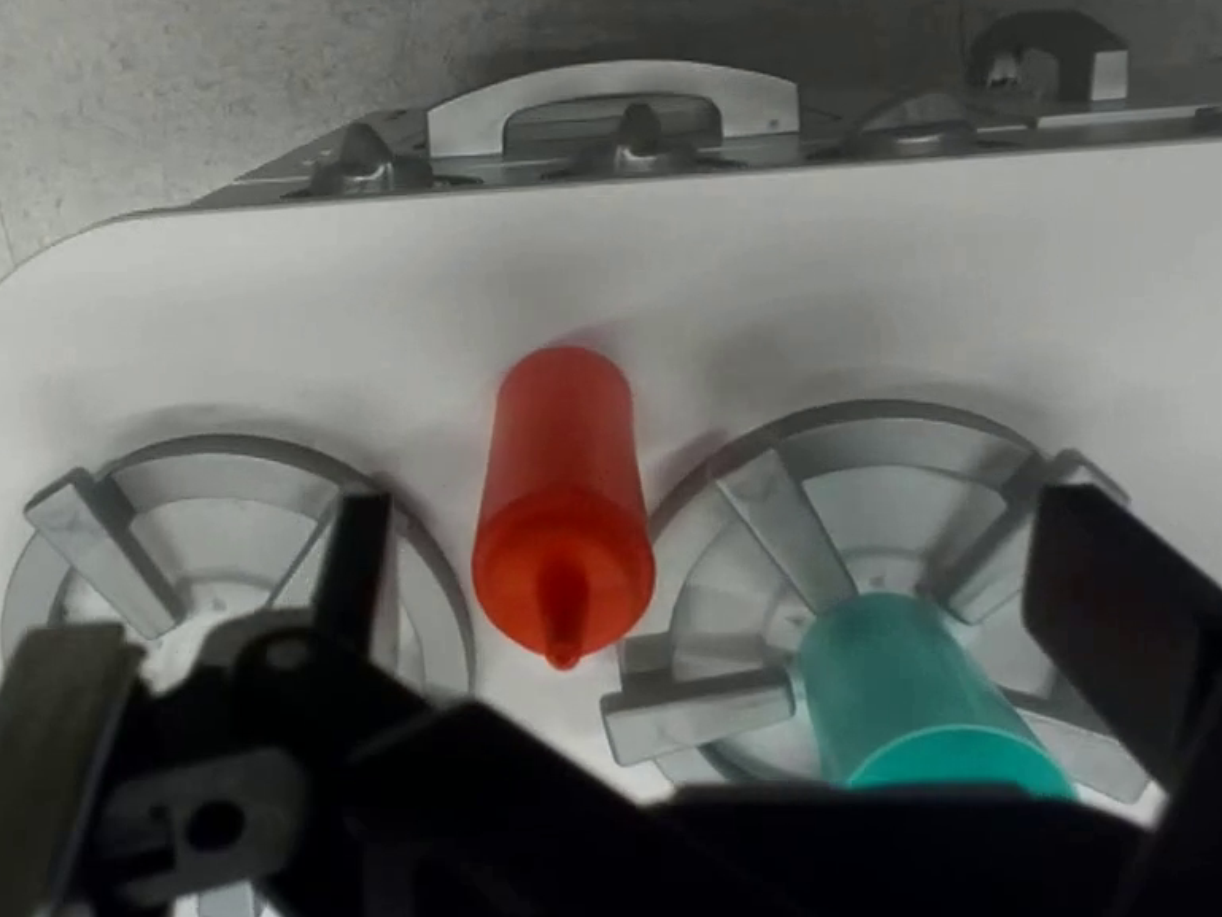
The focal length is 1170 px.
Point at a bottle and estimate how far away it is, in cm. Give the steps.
Pixel: (561, 544)
Edge pixels: (482, 507), (644, 507)
Size in the image = 644 - 482 = 162 px
Actual size ~ 3.0 cm
Distance = focal length * actual size / size in the image = 1170 * 3.0 / 162 = 21.7 cm
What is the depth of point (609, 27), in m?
0.704
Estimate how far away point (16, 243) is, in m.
0.775
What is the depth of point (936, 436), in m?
0.282
